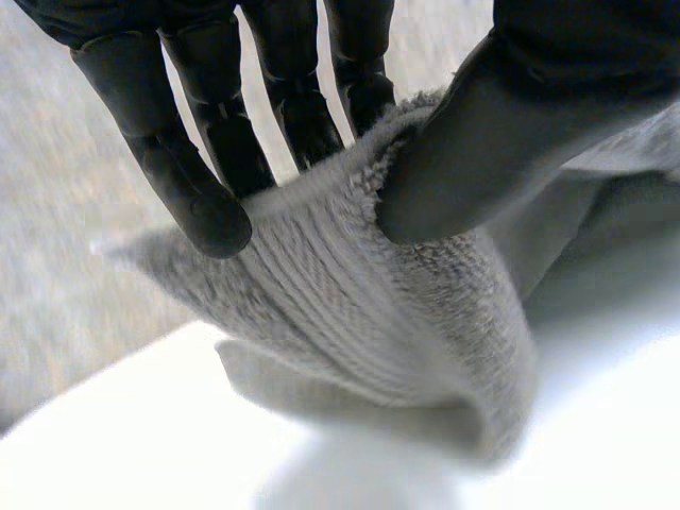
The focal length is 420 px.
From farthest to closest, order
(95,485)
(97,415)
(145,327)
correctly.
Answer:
(145,327) → (97,415) → (95,485)

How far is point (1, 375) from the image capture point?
1.745ft

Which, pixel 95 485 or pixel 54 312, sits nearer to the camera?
pixel 95 485

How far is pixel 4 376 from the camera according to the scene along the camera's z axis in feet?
1.750

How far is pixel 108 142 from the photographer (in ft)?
1.723

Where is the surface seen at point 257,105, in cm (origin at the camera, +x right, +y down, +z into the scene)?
(-11.6, -21.3, 57.9)

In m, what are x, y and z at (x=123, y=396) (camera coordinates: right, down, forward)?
(-0.243, 0.155, 0.462)

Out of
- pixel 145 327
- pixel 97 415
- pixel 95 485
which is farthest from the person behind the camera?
pixel 145 327

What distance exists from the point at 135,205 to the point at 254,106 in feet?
0.687

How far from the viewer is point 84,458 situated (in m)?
0.376

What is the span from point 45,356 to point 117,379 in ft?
0.381

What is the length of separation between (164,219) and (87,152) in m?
0.121

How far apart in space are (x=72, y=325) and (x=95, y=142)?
0.241m

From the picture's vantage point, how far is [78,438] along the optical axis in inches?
16.41

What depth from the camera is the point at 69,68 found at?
49.7cm

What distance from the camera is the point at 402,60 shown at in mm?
640

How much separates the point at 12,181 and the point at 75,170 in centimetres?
6.9

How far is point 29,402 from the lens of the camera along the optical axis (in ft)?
1.797

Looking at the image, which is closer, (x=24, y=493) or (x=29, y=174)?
(x=24, y=493)

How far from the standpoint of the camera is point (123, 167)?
53.6 centimetres

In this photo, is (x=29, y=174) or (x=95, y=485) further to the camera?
(x=29, y=174)

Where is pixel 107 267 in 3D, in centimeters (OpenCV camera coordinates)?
(-31.0, 1.2, 55.1)

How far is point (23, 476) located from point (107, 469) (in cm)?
12.5
